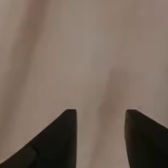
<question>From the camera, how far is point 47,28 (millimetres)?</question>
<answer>383 mm</answer>
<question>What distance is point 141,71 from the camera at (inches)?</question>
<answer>15.0 in</answer>
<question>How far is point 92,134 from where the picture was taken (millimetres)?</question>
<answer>377 mm</answer>
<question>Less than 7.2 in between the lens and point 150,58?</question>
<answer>Nope</answer>
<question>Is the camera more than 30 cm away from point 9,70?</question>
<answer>Yep</answer>
